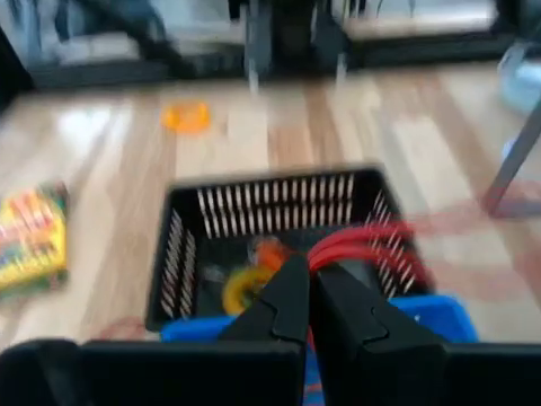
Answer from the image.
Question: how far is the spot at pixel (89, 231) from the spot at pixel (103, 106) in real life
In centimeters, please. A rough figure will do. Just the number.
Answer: 21

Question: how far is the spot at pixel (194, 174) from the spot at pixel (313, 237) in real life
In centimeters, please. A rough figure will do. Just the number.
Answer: 14

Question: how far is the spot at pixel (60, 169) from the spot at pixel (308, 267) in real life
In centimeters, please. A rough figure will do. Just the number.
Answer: 36

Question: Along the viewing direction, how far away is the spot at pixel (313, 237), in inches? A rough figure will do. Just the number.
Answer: 11

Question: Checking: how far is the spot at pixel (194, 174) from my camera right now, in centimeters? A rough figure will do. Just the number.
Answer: 35

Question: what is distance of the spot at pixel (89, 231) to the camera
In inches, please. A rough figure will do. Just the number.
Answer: 12

